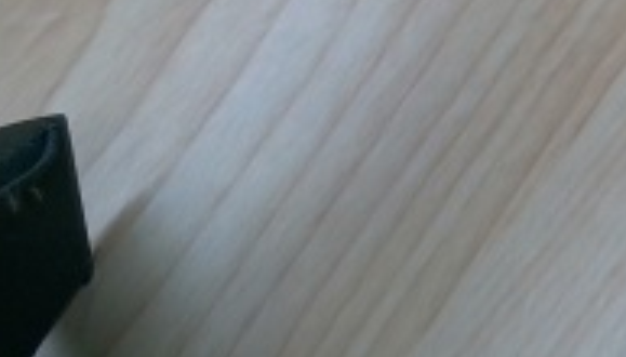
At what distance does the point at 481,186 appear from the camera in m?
0.098

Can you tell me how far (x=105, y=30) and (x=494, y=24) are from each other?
0.060m

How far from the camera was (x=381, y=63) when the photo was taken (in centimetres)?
10.6

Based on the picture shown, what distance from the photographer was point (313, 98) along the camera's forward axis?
105 millimetres

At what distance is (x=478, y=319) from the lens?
9.1 cm

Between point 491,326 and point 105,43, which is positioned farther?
point 105,43

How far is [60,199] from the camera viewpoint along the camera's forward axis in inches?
3.20

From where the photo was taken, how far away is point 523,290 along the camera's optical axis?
9.2 centimetres

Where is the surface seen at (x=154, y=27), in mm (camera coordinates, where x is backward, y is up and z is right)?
(-112, 23, -24)

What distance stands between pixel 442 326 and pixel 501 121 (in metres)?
0.031

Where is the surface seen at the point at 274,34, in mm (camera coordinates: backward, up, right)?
(-110, 22, -6)

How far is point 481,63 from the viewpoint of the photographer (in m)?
0.105

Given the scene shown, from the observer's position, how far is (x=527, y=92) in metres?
0.102

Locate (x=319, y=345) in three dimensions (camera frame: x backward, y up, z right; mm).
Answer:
(-92, -22, 1)

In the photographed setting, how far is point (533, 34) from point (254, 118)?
45mm

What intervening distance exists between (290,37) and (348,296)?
41 millimetres

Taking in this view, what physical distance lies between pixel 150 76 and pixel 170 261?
0.096 ft

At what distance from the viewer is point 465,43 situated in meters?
0.106
